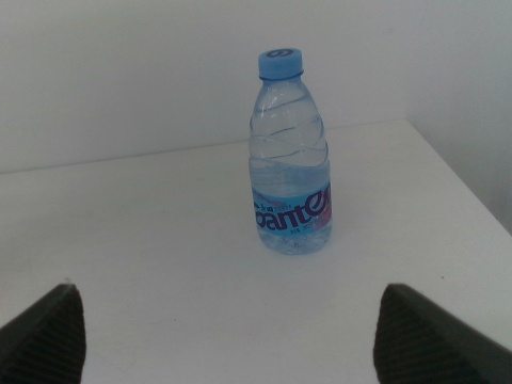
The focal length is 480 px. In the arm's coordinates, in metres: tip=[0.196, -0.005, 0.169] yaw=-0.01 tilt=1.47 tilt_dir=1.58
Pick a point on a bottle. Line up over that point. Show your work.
Bottle: at (288, 145)
Going straight down, the gripper lands: below the image
Error right in the image ≈ 0.048 m
Error up in the image ≈ 0.253 m
Image right, in the arm's axes = (cos(yaw), sin(yaw)) = (cos(-0.01), sin(-0.01)) = (1.000, -0.010)
Image up, in the arm's axes = (-sin(yaw), cos(yaw)) = (0.010, 1.000)
Move = error right * image right + error up * image up = 0.048 * (1.000, -0.010) + 0.253 * (0.010, 1.000) = (0.051, 0.253) m
New position = tip + move = (0.196, -0.005) + (0.051, 0.253) = (0.247, 0.248) m
Distance to move = sqrt(0.051^2 + 0.253^2) = 0.258 m
Lined up before moving (within 0.02 m)? 0.258 >= 0.02, so no
